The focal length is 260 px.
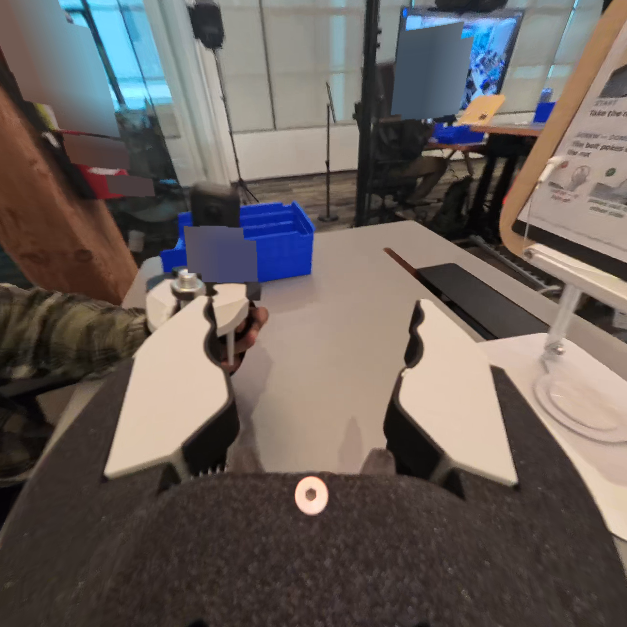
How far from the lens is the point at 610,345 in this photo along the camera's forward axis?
374 mm

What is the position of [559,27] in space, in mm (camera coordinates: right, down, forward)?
(4109, -4786, 4398)

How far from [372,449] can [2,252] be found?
12.567 ft

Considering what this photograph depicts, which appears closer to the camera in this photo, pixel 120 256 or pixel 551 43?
pixel 120 256

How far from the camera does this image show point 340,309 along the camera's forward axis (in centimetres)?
47.2

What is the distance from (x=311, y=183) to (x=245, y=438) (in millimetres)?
4791

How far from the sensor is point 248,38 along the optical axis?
369.6 cm

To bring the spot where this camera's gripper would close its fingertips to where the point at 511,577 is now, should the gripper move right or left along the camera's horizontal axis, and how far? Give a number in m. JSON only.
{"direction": "right", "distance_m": 0.030}

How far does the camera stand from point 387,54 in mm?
4077

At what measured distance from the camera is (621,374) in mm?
334

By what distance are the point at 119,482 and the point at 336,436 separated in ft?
0.871

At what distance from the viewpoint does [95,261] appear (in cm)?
66.1

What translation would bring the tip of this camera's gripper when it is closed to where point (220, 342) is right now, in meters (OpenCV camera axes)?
(-0.079, 0.034, 0.080)

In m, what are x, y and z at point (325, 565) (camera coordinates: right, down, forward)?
(0.002, 0.039, 0.041)

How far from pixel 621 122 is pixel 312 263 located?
474 mm

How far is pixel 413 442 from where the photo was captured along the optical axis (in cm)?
6.6

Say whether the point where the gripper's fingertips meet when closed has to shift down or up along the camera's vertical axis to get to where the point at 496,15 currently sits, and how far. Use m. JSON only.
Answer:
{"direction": "up", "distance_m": 3.646}

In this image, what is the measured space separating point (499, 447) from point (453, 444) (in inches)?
0.42

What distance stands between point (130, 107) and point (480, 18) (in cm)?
463.8

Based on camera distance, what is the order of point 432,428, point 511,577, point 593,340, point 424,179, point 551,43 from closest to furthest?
1. point 511,577
2. point 432,428
3. point 593,340
4. point 424,179
5. point 551,43

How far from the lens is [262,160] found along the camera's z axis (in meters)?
4.546

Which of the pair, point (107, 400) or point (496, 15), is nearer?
point (107, 400)

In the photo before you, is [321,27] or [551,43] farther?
[551,43]

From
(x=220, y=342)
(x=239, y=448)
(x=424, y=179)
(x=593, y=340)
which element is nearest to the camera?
(x=220, y=342)

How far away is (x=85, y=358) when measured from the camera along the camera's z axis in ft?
1.182

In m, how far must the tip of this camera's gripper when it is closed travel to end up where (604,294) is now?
0.251

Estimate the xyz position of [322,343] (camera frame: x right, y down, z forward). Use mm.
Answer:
(14, 46, 407)
